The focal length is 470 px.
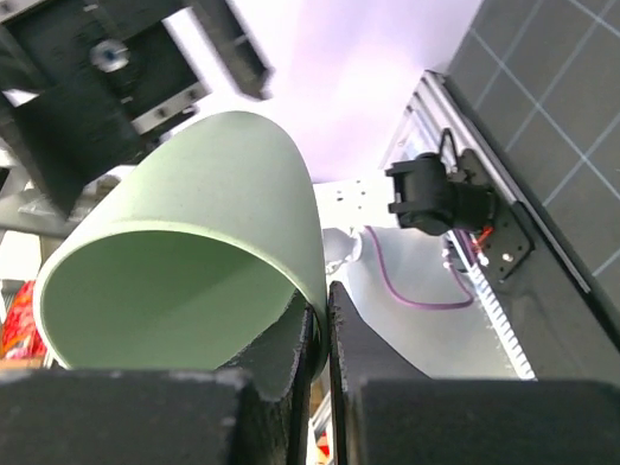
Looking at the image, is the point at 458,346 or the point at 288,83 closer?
the point at 458,346

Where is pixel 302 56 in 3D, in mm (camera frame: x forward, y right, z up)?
(755, -11, 288)

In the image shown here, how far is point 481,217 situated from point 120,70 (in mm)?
466

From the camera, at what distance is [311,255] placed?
0.126 m

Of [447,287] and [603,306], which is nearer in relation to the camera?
[603,306]

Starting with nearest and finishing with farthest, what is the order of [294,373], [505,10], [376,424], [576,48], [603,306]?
[376,424]
[294,373]
[603,306]
[576,48]
[505,10]

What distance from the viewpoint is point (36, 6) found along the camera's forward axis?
23.6cm

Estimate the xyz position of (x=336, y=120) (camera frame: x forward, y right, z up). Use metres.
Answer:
(0.857, 0.049, 0.208)

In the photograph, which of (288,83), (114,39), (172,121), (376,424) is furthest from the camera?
(288,83)

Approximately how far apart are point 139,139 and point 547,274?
452 millimetres

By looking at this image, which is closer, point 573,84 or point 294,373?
point 294,373

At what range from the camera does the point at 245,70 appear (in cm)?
20.9

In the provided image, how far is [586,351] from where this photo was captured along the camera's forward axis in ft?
1.492

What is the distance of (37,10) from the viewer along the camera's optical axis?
9.43 inches

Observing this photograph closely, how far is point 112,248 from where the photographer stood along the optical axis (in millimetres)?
148

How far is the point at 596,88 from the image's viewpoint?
0.472 m

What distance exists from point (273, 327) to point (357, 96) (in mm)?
780

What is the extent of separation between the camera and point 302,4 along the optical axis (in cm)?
69.3

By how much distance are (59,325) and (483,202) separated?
543 mm

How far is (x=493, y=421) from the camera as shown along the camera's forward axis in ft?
0.102

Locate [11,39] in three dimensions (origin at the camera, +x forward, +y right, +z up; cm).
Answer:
(23.9, -15.2, 9.8)

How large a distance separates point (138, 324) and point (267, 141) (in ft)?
0.244

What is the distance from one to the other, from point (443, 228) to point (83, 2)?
438mm
